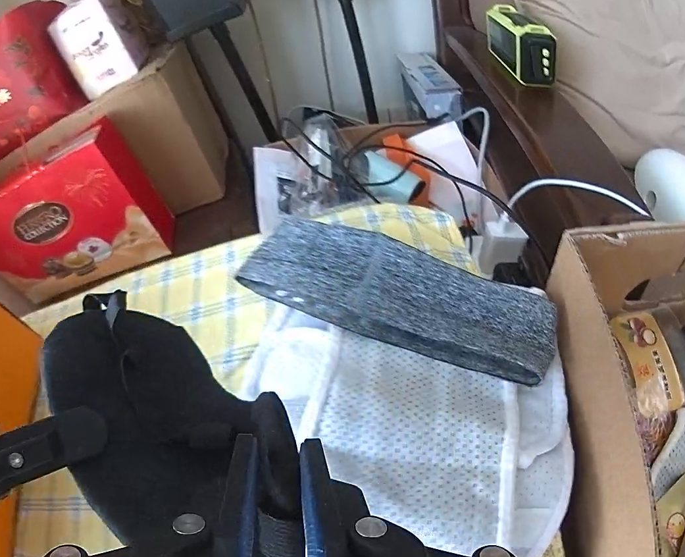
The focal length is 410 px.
<question>what is distance of the open cardboard box at 602,399 to the camera
I need it in millimeters. Digits only.</question>
<answer>168</answer>
<question>Less than 110 millimeters from the camera: is that where the point at 570,430 is?</question>
<answer>no</answer>
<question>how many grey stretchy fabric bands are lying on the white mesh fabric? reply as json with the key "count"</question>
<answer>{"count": 1}</answer>
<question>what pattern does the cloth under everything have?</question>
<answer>it has a yellow and white plaid pattern with some bluish-grey lines.</answer>
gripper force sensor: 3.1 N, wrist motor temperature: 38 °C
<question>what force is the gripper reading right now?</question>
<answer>3.1 N</answer>
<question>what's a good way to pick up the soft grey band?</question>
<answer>pinch a fold of the fabric near its middle and lift it straight up, gently.</answer>
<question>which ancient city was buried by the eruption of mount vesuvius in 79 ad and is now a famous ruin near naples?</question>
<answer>that was pompeii.</answer>
